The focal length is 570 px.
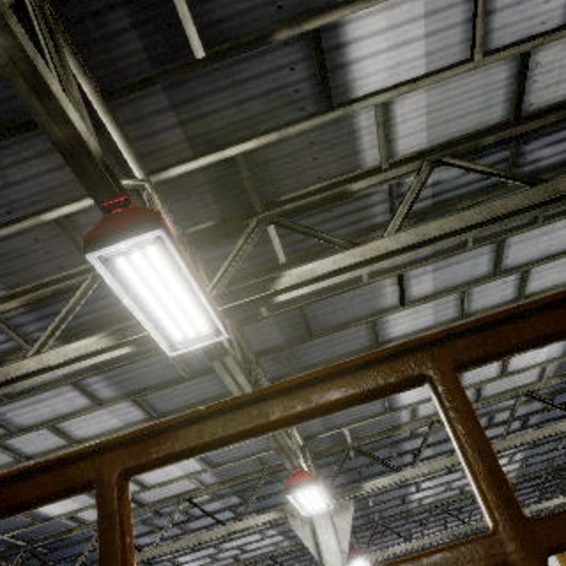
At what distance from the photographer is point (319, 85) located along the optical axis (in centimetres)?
520

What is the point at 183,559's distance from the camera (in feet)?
55.2

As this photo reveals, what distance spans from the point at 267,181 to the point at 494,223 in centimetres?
228

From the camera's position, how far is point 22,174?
516 cm

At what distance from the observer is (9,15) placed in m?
3.18

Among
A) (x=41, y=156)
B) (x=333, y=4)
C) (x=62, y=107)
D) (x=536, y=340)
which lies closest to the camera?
(x=536, y=340)

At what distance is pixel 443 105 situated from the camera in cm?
572

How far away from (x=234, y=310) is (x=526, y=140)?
3.77 m

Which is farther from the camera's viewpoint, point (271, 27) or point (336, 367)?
point (271, 27)

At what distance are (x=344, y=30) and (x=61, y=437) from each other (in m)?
7.46

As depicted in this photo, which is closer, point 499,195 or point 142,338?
point 142,338

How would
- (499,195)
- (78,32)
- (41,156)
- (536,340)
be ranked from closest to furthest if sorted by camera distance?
(536,340), (78,32), (41,156), (499,195)

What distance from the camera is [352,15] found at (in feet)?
15.6

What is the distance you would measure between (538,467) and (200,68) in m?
17.7

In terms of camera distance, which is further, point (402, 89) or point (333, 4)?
point (402, 89)

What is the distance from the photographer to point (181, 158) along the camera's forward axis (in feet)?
17.9

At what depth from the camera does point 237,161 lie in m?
5.55

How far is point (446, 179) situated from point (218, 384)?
4.74m

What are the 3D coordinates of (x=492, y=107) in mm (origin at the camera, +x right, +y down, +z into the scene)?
(2136, -1793, 5892)

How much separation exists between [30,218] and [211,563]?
15555 millimetres

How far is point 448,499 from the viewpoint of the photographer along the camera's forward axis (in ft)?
59.7

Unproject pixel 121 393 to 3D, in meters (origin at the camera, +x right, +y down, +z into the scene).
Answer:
(-2.48, 1.69, 8.53)

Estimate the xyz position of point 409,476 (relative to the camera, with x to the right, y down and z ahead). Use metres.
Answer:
(2.58, 3.99, 11.56)
